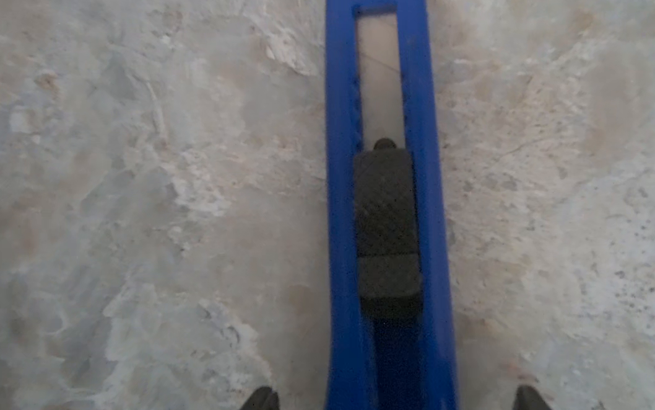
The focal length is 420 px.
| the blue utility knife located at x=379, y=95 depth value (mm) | 96 |
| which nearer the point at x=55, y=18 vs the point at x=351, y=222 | point at x=351, y=222 |
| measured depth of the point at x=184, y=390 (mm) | 119 |
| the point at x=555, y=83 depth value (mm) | 96 |
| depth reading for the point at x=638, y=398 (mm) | 97 |
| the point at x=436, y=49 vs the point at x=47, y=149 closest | point at x=436, y=49 |
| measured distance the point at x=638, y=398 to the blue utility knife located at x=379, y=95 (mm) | 95 |
